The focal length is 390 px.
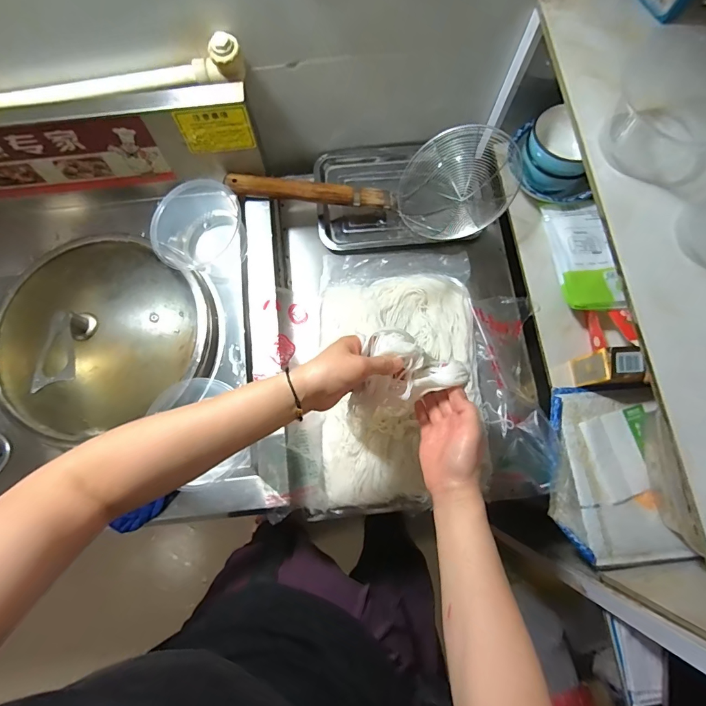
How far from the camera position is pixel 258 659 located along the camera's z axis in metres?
0.327

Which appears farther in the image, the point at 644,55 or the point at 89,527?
the point at 644,55

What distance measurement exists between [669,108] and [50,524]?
740 mm

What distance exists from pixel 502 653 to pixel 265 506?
13.22 inches

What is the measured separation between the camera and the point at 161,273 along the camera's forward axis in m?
0.589

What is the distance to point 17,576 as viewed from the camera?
0.231 m

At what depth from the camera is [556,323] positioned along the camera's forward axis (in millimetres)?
665

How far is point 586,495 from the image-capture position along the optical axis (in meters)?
0.581

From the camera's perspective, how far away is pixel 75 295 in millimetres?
570

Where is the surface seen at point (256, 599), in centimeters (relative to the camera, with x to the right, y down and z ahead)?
(-9.8, 25.0, 39.3)

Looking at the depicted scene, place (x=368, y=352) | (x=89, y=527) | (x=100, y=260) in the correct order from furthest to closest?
1. (x=100, y=260)
2. (x=368, y=352)
3. (x=89, y=527)

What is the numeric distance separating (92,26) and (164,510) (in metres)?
0.696

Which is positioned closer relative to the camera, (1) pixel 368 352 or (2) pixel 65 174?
(1) pixel 368 352

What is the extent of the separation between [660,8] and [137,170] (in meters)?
0.750

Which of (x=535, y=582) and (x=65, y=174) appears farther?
(x=535, y=582)

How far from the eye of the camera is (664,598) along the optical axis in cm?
48.2

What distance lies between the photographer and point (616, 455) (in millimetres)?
588

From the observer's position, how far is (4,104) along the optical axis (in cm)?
52.0

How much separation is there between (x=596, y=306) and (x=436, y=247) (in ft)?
0.904

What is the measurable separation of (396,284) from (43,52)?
620mm

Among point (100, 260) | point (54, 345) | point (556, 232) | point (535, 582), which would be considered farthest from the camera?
point (535, 582)

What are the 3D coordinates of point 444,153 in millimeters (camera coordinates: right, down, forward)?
(167, -364, 706)

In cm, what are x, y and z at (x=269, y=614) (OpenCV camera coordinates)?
(-8.2, 25.5, 37.8)
